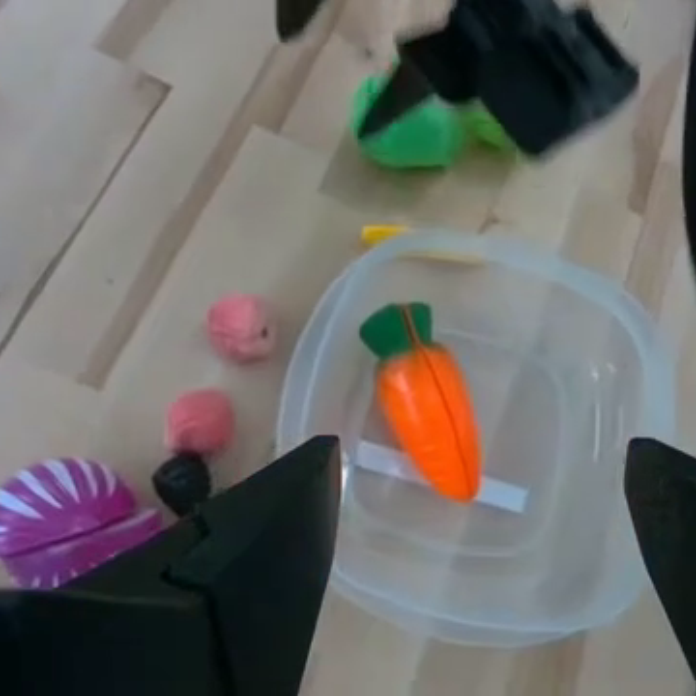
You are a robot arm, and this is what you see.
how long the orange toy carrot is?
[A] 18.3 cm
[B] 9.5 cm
B
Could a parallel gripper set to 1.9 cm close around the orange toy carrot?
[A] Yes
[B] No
B
